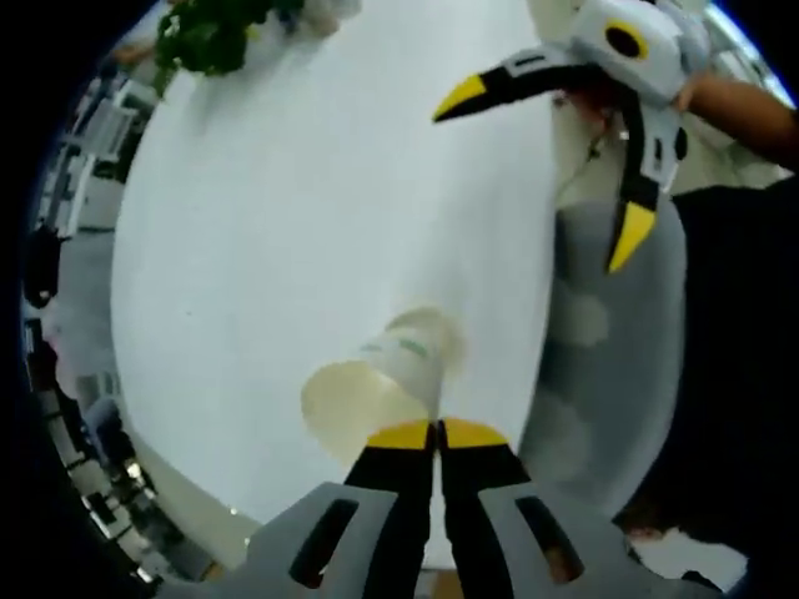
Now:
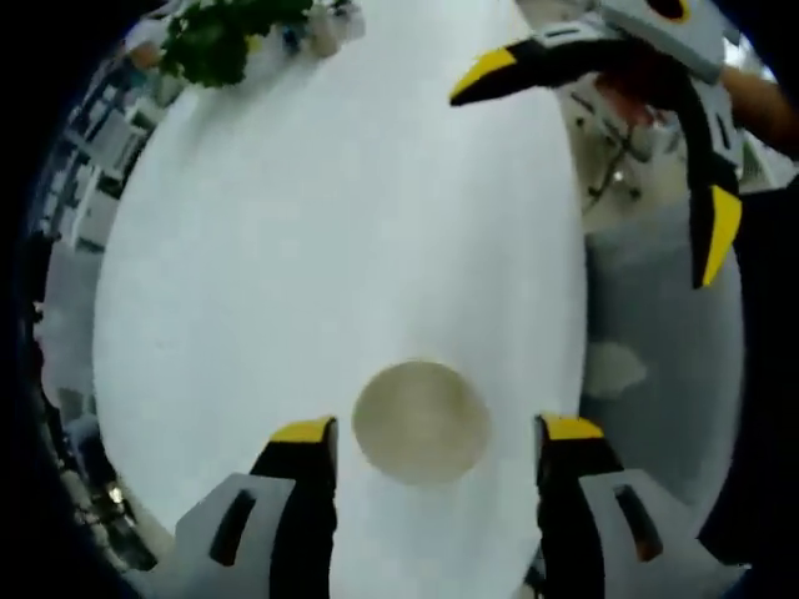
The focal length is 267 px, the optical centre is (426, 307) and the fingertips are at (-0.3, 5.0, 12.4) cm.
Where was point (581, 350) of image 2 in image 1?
[546, 301]
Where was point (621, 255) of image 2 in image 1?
[582, 230]
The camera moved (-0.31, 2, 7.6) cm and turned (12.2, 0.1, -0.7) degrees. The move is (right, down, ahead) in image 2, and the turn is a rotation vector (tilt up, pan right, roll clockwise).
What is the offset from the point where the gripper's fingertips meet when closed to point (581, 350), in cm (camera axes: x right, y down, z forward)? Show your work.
Match in image 1: (546, 301)
Lens distortion: too large to triangulate
Depth ≈ 23.9 cm
Right of the camera ≈ 16.0 cm
Down from the camera ≈ 4.4 cm
From the fingertips = (right, down, depth) − fingertips = (16.0, 4.4, 23.9) − (-0.3, 5.0, 12.4) = (16.3, -0.6, 11.5) cm
Is that point where the fingertips would close? no
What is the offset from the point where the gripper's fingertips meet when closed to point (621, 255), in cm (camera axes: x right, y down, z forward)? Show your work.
Match in image 1: (582, 230)
Lens distortion: too large to triangulate
Depth ≈ 22.8 cm
Right of the camera ≈ 21.1 cm
Down from the camera ≈ -5.6 cm
From the fingertips = (right, down, depth) − fingertips = (21.1, -5.6, 22.8) − (-0.3, 5.0, 12.4) = (21.4, -10.6, 10.4) cm
Is that point where the fingertips would close? no
